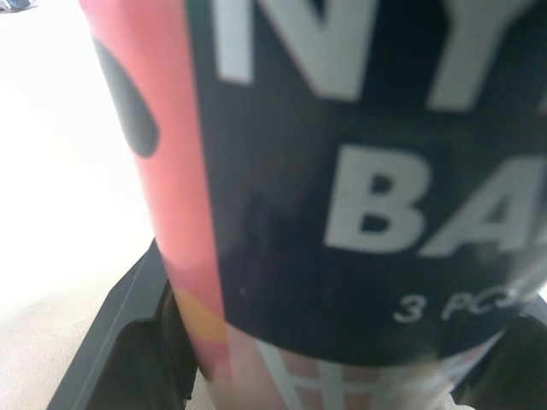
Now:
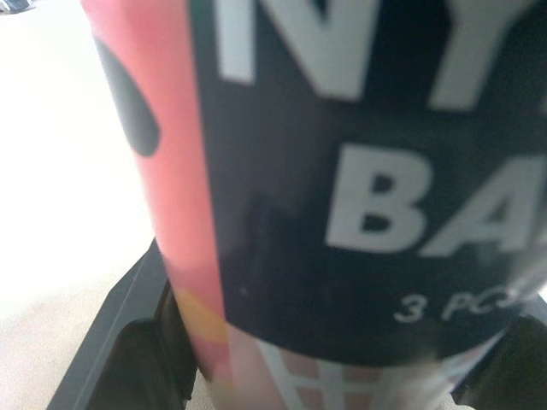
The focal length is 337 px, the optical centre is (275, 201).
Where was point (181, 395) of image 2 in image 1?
on the gripper
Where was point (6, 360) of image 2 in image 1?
[5, 357]
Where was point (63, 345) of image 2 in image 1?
[63, 343]
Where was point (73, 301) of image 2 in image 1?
[73, 299]
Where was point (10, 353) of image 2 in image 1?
[9, 351]
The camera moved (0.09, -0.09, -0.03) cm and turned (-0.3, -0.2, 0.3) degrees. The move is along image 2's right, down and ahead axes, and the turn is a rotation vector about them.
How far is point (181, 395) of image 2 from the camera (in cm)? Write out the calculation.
In image 1: it moves with the camera, so can't triangulate
Depth ≈ 6.5 cm
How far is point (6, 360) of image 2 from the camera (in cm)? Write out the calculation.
In image 1: (5, 357)
Lens distortion: too large to triangulate
Depth ≈ 8.8 cm
